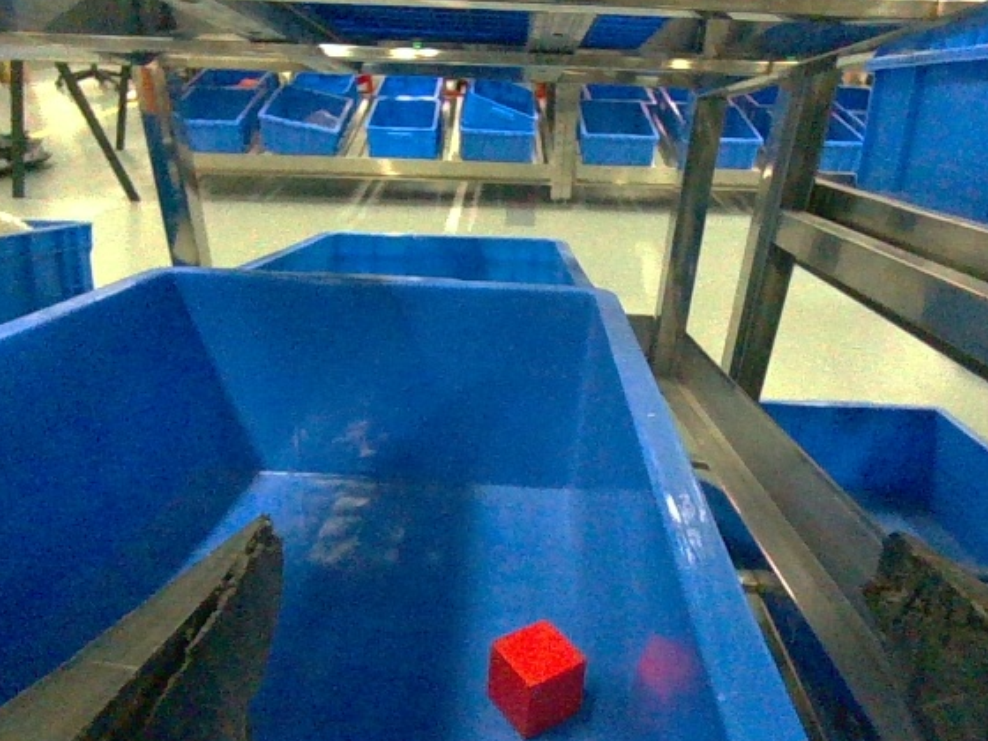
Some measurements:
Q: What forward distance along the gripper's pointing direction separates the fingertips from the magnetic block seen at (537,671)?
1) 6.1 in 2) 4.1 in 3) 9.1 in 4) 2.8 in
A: 1) 6.1 in
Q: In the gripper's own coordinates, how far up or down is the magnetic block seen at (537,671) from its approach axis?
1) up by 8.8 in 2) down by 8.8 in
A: 2) down by 8.8 in
